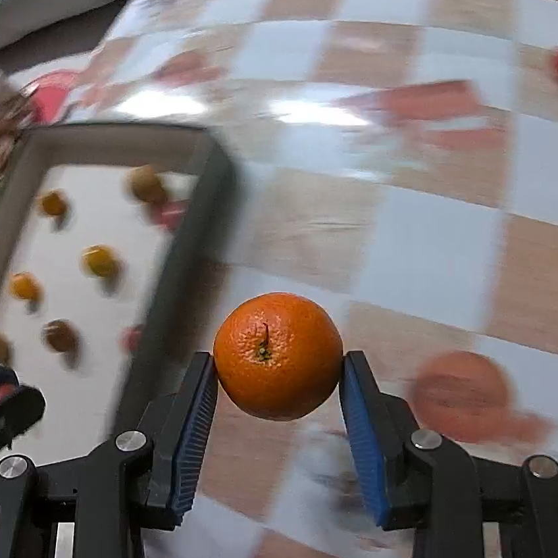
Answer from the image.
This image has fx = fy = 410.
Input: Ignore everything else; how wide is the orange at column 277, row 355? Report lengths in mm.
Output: 36
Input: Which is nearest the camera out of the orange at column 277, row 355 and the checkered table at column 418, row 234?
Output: orange
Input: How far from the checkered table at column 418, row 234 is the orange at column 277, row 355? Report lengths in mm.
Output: 120
